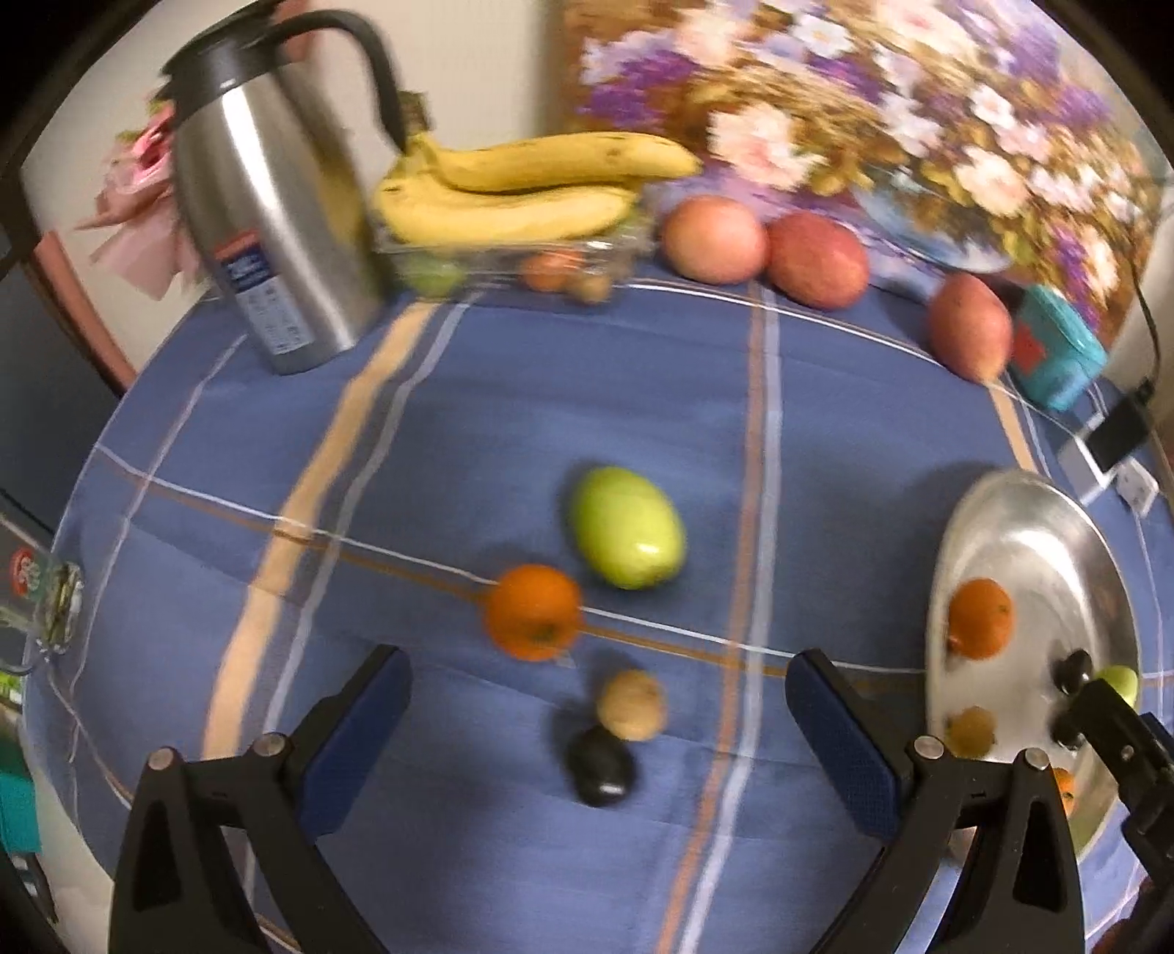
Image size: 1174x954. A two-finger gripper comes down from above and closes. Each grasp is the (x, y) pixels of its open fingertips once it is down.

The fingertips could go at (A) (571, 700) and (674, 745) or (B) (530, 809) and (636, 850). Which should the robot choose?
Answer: A

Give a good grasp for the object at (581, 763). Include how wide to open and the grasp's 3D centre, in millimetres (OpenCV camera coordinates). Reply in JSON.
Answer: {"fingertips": [[555, 710], [671, 763]], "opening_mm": 47, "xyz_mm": [7, 81, 150]}

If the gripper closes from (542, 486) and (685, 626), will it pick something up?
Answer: Yes

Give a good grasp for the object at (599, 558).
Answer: [[536, 529], [717, 550]]

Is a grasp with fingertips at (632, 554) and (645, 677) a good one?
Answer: No

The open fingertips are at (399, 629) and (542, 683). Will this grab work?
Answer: No

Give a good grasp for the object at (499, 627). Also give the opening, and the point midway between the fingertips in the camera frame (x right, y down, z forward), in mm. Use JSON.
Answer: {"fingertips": [[534, 561], [539, 685]], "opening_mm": 50, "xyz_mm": [-22, 41, 169]}

